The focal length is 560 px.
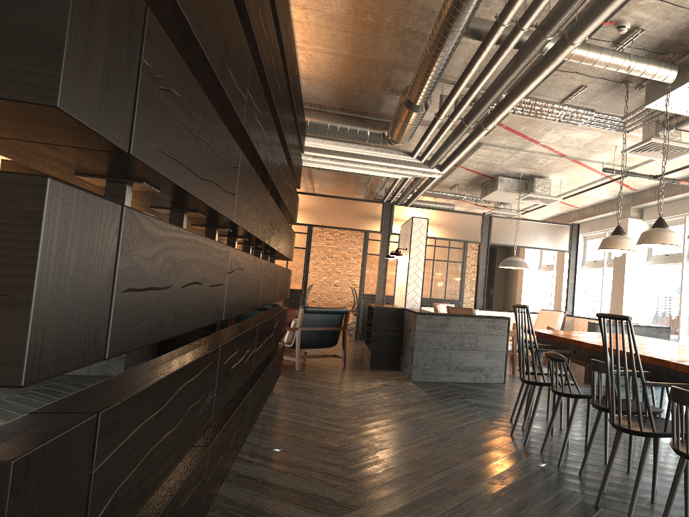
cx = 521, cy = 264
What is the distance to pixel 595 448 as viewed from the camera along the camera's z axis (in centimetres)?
417

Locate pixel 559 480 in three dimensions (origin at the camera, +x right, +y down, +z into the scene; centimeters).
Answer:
(23, 130, 338)

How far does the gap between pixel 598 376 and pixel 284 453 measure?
203 centimetres

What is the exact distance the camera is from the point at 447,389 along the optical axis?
6.29 meters

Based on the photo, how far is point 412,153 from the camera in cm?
688

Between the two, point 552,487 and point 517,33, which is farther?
point 517,33

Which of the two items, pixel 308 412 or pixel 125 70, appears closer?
pixel 125 70

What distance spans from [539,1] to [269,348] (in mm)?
3082

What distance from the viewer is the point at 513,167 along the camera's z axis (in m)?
8.71

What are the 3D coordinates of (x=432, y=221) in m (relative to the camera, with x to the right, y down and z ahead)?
(-1.77, -0.85, 11.01)

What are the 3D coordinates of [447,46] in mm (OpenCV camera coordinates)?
(-524, -1518, 3910)

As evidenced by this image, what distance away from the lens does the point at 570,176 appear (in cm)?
904

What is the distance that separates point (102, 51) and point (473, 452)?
338 cm

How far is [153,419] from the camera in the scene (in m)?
1.37

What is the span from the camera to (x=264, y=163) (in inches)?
116

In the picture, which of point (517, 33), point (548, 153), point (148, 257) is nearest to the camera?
point (148, 257)

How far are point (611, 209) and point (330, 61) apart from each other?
6839 millimetres

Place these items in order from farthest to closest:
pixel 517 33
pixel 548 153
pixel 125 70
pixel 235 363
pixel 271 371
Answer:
1. pixel 548 153
2. pixel 271 371
3. pixel 517 33
4. pixel 235 363
5. pixel 125 70

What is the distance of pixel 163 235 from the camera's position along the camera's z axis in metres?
1.31

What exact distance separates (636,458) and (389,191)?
687 cm

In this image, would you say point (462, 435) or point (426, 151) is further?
point (426, 151)

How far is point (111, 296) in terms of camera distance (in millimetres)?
1041

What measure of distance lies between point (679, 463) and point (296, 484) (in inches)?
78.7
